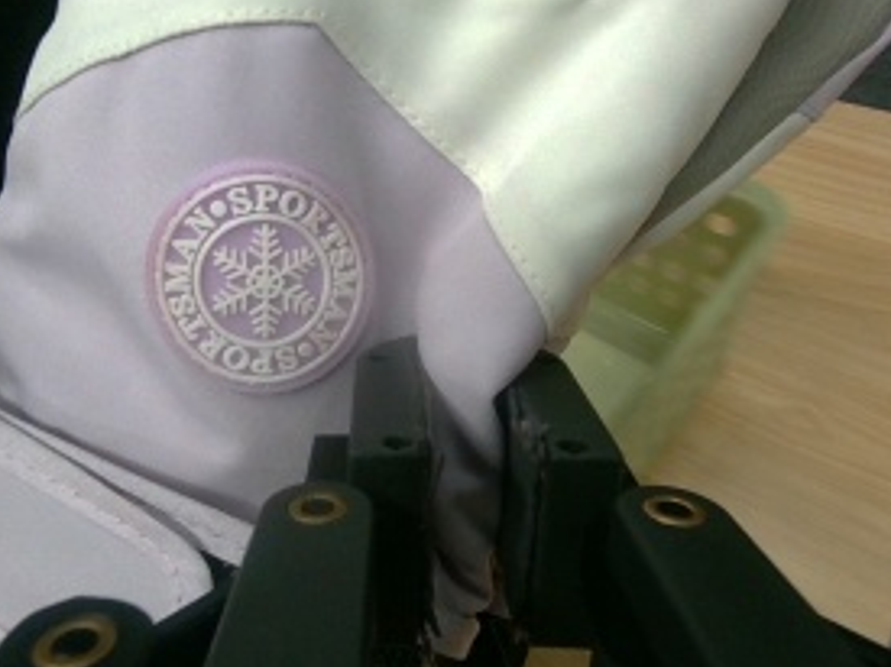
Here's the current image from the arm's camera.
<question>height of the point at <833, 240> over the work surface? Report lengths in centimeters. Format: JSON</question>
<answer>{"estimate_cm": 0.0}</answer>
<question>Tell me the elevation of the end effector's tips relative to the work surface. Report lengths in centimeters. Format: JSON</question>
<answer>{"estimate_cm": 16.9}</answer>
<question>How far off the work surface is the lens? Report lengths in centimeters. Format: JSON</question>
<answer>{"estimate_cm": 26.4}</answer>
